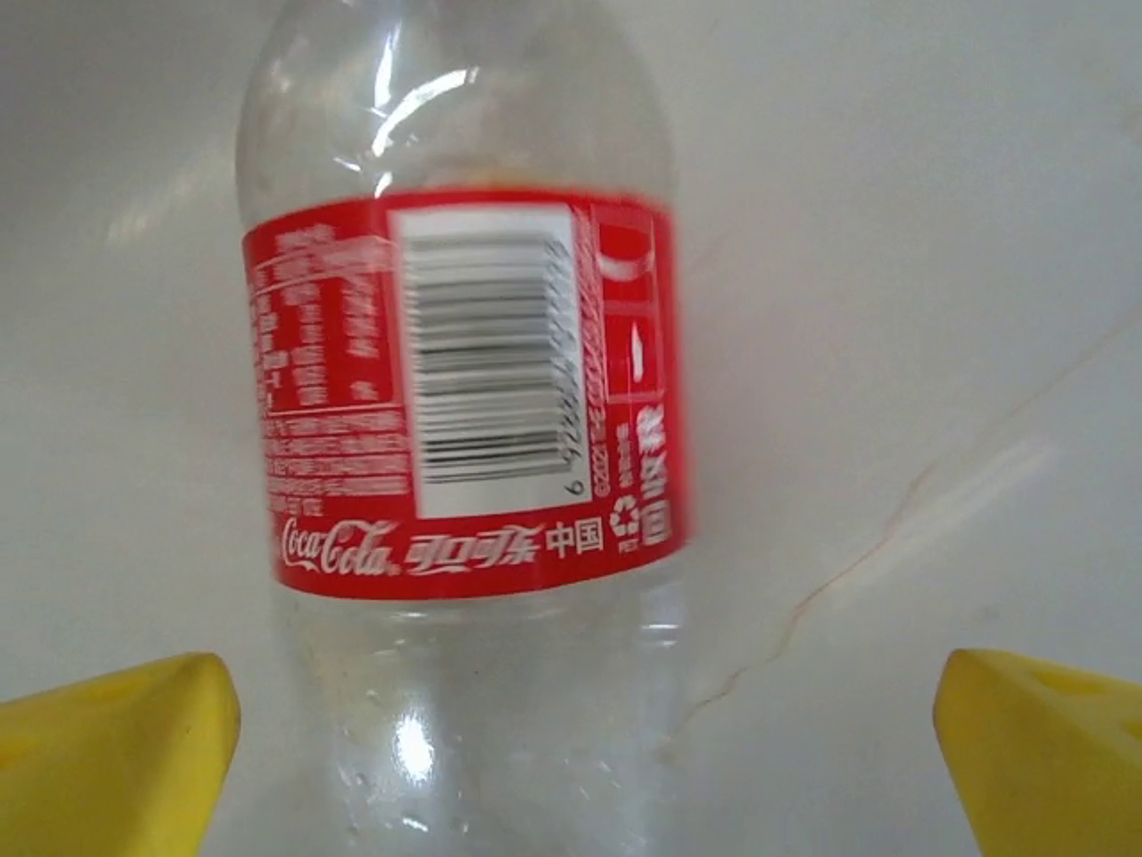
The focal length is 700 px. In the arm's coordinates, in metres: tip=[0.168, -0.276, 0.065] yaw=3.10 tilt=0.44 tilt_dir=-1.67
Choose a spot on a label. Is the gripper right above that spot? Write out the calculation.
Label: at (466, 365)
Spot straight below the gripper: (577, 599)
Error right in the image ≈ -0.014 m
Error up in the image ≈ 0.041 m
Image right, in the arm's axes = (cos(yaw), sin(yaw)) = (cos(3.10), sin(3.10)) = (-0.999, 0.042)
Image up, in the arm's axes = (-sin(yaw), cos(yaw)) = (-0.042, -0.999)
Move = error right × image right + error up × image up = -0.014 × (-0.999, 0.042) + 0.041 × (-0.042, -0.999) = (0.012, -0.042) m
Target = tip + move = (0.168, -0.276) + (0.012, -0.042) = (0.180, -0.318) m
Distance to move = √(0.012² + (-0.042)²) = 0.044 m
Lined up (within 0.02 m)? 0.044 ≥ 0.02, so no
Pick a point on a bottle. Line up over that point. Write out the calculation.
Bottle: at (454, 161)
Spot straight below the gripper: (577, 599)
Error right in the image ≈ -0.023 m
Error up in the image ≈ 0.086 m
Image right, in the arm's axes = (cos(yaw), sin(yaw)) = (cos(3.10), sin(3.10)) = (-0.999, 0.042)
Image up, in the arm's axes = (-sin(yaw), cos(yaw)) = (-0.042, -0.999)
Move = error right × image right + error up × image up = -0.023 × (-0.999, 0.042) + 0.086 × (-0.042, -0.999) = (0.019, -0.087) m
Target = tip + move = (0.168, -0.276) + (0.019, -0.087) = (0.187, -0.363) m
Distance to move = √(0.019² + (-0.087)²) = 0.089 m
Lined up already (within 0.02 m)? 0.089 ≥ 0.02, so no
